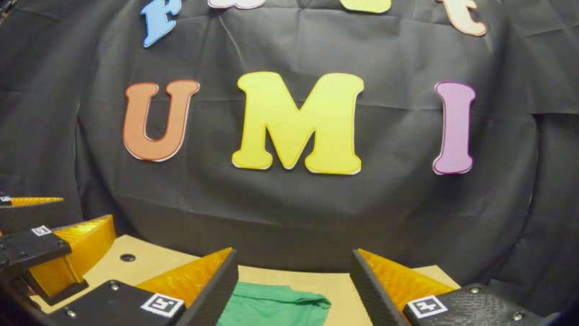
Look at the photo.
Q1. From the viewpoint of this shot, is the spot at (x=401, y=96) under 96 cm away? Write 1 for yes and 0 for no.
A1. 1

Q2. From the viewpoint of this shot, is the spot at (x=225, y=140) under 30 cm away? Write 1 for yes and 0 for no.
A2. 0

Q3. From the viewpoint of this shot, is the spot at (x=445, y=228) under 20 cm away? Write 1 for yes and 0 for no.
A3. 0

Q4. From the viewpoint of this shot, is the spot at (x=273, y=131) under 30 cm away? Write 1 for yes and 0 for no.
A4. 0

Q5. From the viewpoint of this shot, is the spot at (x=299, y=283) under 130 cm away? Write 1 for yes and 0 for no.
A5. 1

